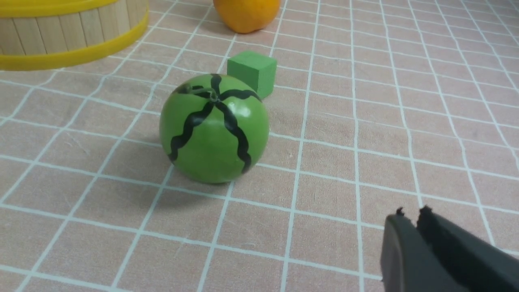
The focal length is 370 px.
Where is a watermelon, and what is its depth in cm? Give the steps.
Position in the image: (214, 128)
Edge pixels: (186, 81), (241, 174)
Apparent size = sqrt((241 - 186)^2 + (174 - 81)^2) = 108 px
True size ≈ 7.1 cm
Depth = focal length * true size / apparent size = 370 * 7.1 / 108 = 24.3 cm
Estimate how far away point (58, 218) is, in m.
0.241
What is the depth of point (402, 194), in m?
0.289
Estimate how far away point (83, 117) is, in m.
0.314
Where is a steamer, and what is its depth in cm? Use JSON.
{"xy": [61, 37], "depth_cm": 34.9}
